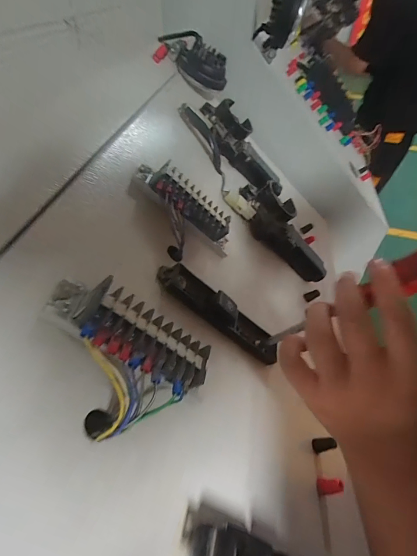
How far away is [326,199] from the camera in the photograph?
2.236ft

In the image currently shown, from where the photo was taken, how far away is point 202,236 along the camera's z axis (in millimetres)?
335

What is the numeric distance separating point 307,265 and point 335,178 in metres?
0.324

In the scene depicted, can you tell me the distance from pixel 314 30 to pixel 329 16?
66 mm

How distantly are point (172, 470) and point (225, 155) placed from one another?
41.1 cm

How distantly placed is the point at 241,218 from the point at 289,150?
28.6cm

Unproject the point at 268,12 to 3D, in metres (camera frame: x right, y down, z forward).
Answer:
(0.096, -0.424, 0.519)

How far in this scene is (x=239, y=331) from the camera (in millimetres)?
310

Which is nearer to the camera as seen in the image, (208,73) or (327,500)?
(327,500)

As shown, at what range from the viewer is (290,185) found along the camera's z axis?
0.657m

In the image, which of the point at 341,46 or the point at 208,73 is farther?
the point at 341,46

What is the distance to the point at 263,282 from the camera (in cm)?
40.0

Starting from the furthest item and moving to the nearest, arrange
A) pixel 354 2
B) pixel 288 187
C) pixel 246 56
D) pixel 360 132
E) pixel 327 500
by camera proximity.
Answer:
1. pixel 354 2
2. pixel 360 132
3. pixel 288 187
4. pixel 246 56
5. pixel 327 500

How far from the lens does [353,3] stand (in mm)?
1215

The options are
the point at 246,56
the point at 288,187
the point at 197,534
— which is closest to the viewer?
the point at 197,534

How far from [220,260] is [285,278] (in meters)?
0.141

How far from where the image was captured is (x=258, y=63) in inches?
21.73

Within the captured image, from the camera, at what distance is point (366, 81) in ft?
5.505

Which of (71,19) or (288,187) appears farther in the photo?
(288,187)

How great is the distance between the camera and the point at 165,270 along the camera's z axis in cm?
27.3

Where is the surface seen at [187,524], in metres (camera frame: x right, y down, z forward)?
(-0.012, 0.143, 0.189)

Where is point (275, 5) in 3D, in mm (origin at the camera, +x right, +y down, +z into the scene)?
(104, -422, 503)

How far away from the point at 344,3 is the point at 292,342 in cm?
151.3
